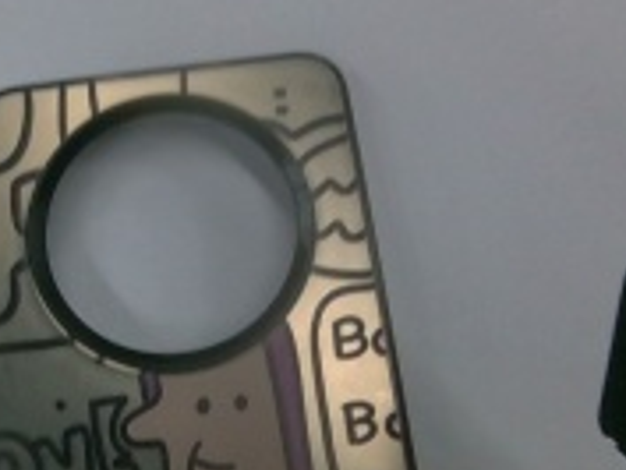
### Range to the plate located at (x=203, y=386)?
Approx. 14.1 centimetres

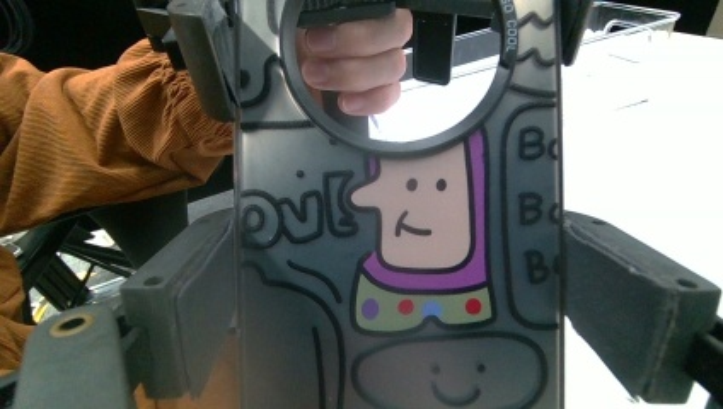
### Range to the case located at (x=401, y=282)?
Approx. 7.6 centimetres

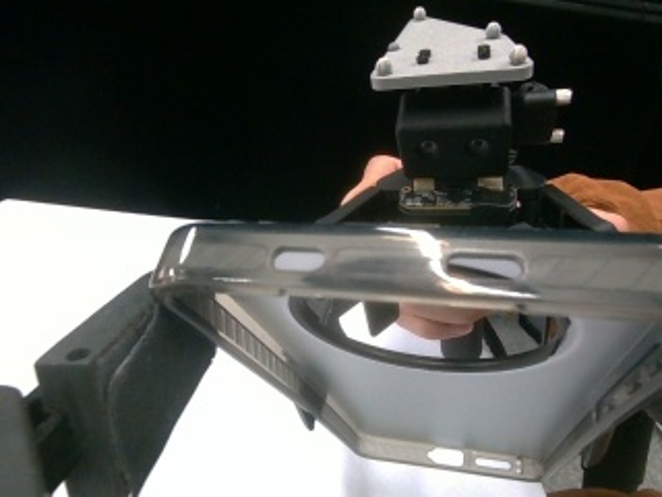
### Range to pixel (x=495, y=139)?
Approx. 15.7 centimetres

